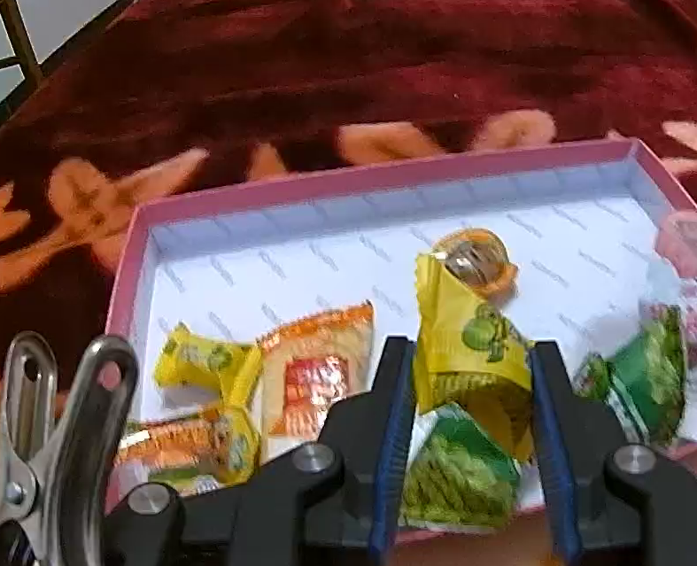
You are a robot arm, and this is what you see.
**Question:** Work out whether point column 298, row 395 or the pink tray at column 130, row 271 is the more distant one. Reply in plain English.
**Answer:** The pink tray at column 130, row 271 is further.

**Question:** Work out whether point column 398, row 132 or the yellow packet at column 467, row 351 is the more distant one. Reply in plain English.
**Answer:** Point column 398, row 132 is further.

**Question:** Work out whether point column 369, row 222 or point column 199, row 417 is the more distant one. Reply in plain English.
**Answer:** Point column 369, row 222 is further.

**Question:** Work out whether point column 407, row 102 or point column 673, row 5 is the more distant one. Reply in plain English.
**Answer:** Point column 673, row 5 is further.

